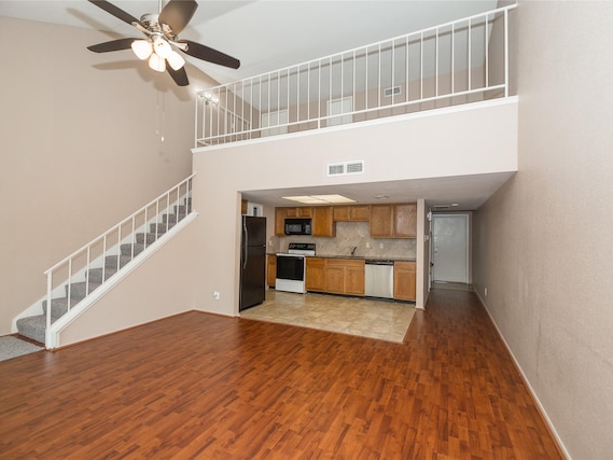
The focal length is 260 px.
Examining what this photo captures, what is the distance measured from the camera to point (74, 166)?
165 inches

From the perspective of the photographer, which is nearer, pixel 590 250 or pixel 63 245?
pixel 590 250

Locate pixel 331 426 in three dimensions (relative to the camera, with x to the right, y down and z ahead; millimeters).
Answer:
(189, 1432, 1905)

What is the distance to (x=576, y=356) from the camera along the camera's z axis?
145 cm

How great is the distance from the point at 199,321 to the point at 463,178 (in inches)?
170

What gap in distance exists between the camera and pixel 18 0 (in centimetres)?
341

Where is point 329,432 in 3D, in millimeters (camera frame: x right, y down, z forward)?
(168, 1430, 1843)

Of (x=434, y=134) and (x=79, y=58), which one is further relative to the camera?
(x=79, y=58)

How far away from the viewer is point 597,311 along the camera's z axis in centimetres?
125

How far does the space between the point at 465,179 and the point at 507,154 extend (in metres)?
0.50

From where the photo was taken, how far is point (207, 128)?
6005mm

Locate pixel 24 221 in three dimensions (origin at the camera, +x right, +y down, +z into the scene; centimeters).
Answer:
(-373, -11, 371)

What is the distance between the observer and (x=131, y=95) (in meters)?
4.84

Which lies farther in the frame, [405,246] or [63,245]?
[405,246]

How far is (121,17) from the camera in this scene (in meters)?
2.62

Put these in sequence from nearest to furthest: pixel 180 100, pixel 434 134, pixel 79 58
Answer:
pixel 434 134 < pixel 79 58 < pixel 180 100

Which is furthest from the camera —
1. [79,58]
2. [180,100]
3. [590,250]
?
[180,100]

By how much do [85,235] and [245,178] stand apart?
260 cm

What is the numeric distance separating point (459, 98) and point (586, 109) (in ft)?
16.3

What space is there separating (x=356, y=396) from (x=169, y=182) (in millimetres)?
5154

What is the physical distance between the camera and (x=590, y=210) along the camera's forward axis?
1297 mm

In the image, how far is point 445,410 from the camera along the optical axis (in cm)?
202

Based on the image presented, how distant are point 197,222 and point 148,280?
1261mm
